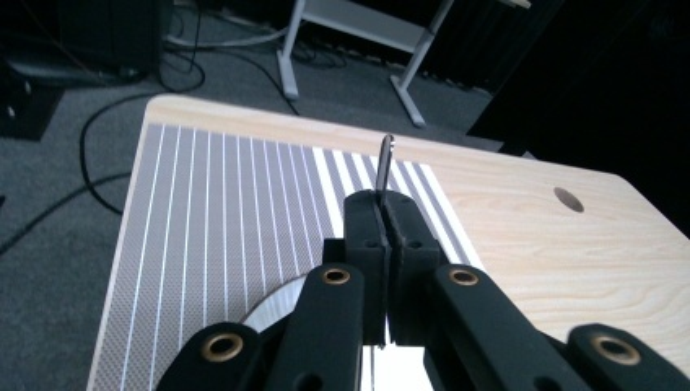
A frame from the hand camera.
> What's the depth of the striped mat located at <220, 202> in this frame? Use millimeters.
280
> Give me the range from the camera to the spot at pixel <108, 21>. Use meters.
1.181
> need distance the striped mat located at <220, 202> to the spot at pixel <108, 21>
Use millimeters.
1284
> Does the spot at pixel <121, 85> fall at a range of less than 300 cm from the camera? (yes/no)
yes
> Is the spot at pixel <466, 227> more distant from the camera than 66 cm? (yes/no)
no
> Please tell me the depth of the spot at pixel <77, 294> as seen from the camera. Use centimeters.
79.8
